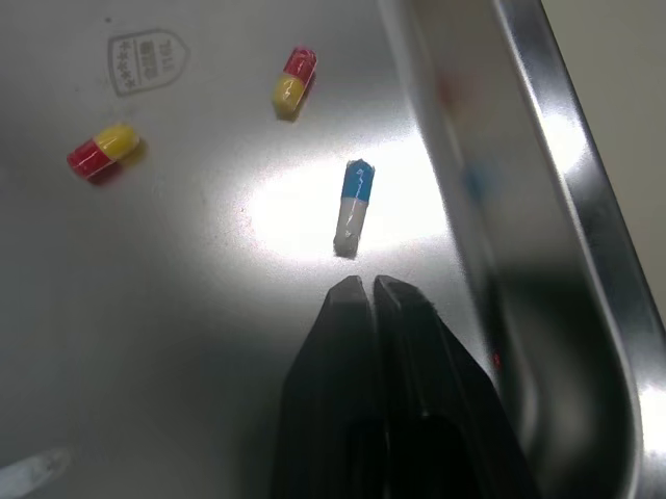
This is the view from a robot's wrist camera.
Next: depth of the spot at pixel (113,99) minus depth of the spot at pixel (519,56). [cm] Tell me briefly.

Around 3.3 centimeters deeper.

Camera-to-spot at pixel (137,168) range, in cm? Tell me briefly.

Somewhere near 11.5 centimeters.

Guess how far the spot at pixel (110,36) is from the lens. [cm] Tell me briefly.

12.4 centimeters, roughly.

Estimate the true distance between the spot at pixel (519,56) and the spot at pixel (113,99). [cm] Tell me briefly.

Just about 11.0 centimeters.

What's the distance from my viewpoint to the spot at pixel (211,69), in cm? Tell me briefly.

12.1 centimeters, roughly.

